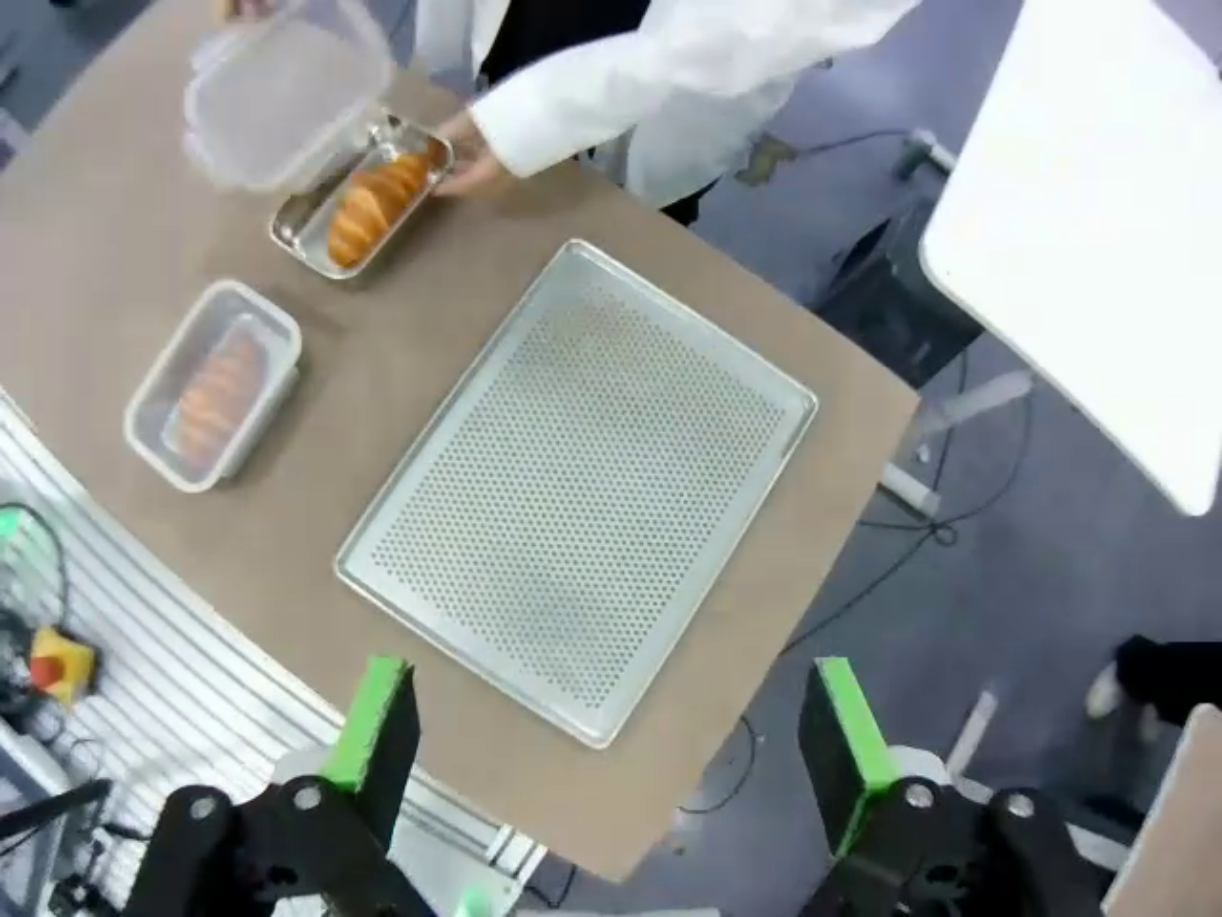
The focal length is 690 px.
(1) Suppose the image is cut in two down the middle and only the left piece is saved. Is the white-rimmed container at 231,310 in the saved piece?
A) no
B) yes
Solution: B
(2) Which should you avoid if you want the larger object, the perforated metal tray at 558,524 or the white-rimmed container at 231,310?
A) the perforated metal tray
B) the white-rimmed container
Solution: B
